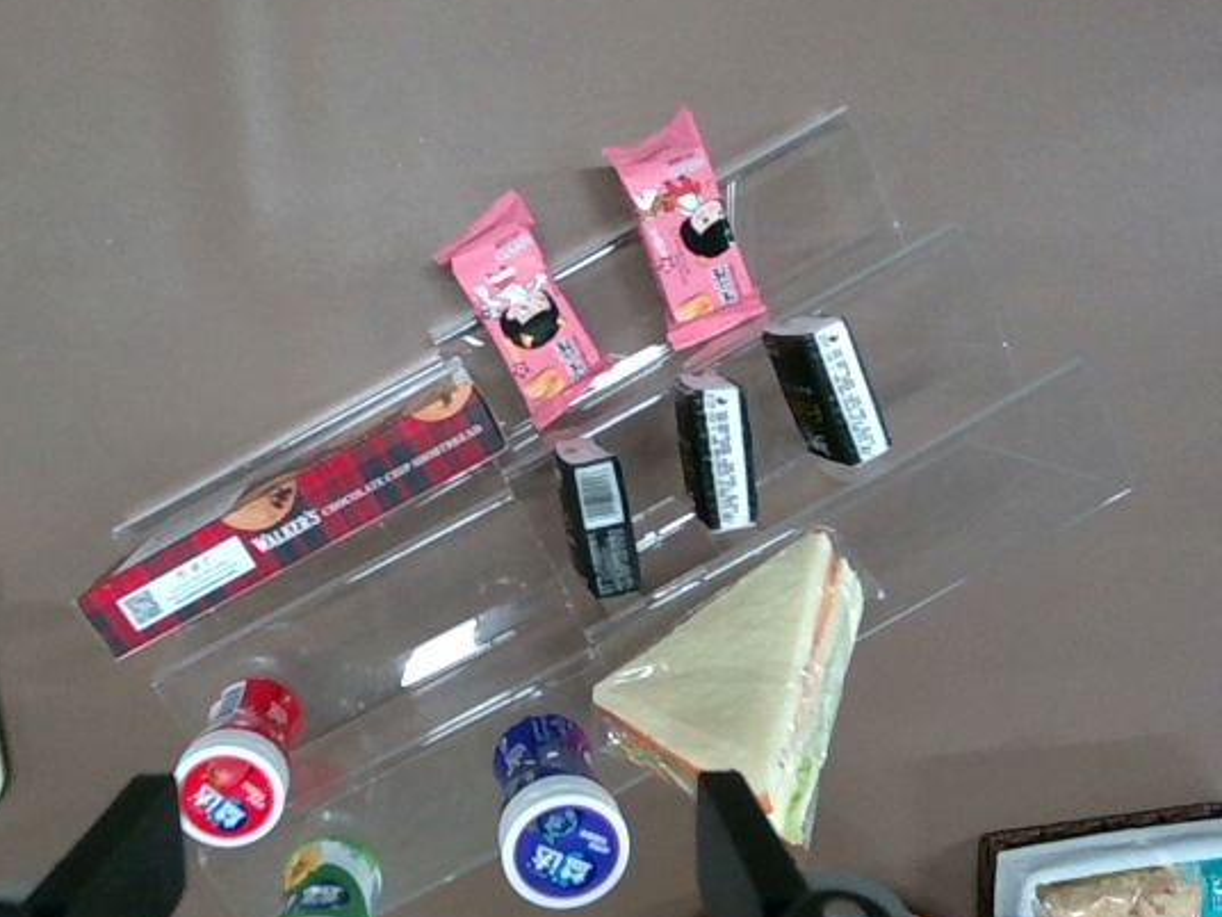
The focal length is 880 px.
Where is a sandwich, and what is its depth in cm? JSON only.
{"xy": [737, 692], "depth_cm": 38.3}
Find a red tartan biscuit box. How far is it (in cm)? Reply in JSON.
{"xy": [197, 566], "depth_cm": 46.1}
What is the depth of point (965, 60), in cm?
55.2
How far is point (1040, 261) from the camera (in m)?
0.580
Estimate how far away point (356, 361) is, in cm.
55.6
